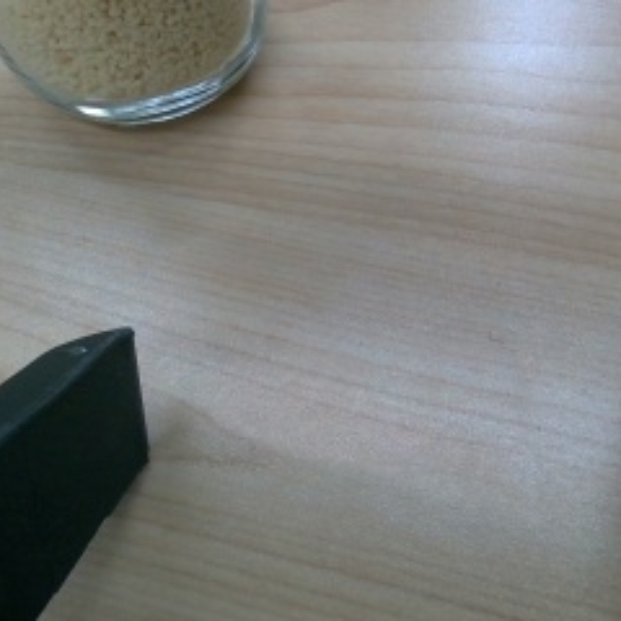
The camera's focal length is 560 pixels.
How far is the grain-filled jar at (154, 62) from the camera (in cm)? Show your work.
True size ≈ 4.7 cm
Edge pixels: (9, 62), (249, 62)
Size in pixels = 249 - 9 = 240 px
Depth = focal length * true size / size in pixels = 560 * 4.7 / 240 = 11.0 cm
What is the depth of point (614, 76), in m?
0.137
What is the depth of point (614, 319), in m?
0.107
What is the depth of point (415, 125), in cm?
13.0
